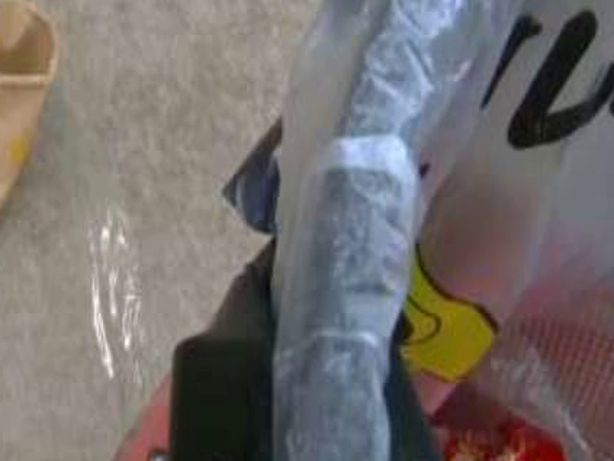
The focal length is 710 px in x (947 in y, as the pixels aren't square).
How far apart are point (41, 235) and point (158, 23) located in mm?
199

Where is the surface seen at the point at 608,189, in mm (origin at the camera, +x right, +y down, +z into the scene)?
(77, -7, 198)

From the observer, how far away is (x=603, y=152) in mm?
190

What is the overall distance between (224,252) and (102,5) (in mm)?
202

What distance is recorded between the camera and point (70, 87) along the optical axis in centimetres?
56.0

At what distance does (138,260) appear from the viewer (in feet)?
1.704

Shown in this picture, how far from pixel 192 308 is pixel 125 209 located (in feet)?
0.253

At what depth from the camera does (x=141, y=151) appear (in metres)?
0.560

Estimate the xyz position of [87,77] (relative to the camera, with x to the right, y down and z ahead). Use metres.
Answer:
(-0.179, -0.094, 0.571)

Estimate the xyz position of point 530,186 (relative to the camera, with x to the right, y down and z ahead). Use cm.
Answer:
(5.5, -0.8, 18.8)

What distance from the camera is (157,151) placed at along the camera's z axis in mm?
567

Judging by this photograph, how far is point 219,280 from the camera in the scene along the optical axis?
54.2 cm

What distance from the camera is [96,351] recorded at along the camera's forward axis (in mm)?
475

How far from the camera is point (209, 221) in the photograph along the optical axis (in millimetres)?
565

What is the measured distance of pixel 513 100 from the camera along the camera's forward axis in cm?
17.2

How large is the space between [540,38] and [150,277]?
1.296ft
